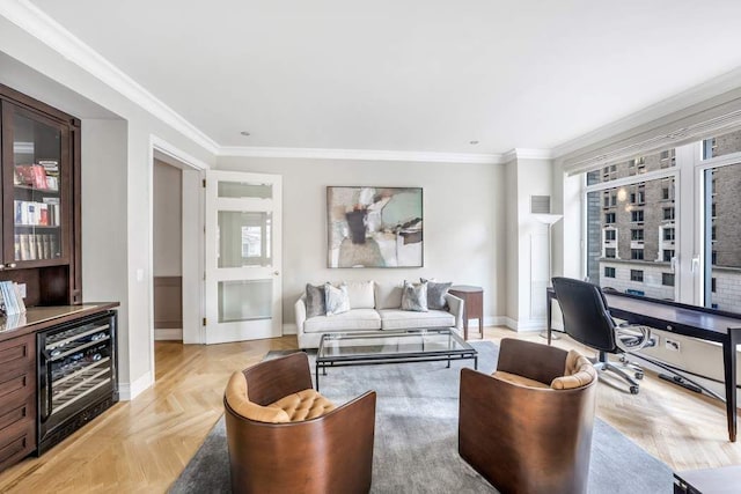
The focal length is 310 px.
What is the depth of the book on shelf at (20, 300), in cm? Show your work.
Edge pixels: (20, 283), (21, 313)
Actual span ≈ 20.7 cm
Apparent span = √((21 - 20)² + (313 - 283)²) = 30 px
Depth = focal length × actual span / apparent span = 310 × 20.7 / 30 = 213.9 cm
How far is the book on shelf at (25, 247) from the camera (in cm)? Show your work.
Edge pixels: (26, 234), (27, 260)
Actual span ≈ 18.0 cm
Apparent span = √((27 - 26)² + (260 - 234)²) = 26 px
Depth = focal length × actual span / apparent span = 310 × 18.0 / 26 = 214.6 cm
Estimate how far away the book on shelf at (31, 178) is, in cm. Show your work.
Edge pixels: (15, 176), (47, 176)
Actual span ≈ 22.8 cm
Apparent span = 47 - 15 = 32 px
Depth = focal length × actual span / apparent span = 310 × 22.8 / 32 = 220.9 cm
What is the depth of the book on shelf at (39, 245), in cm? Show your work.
Edge pixels: (38, 234), (40, 259)
Actual span ≈ 18.5 cm
Apparent span = √((40 - 38)² + (259 - 234)²) = 25 px
Depth = focal length × actual span / apparent span = 310 × 18.5 / 25 = 229.4 cm
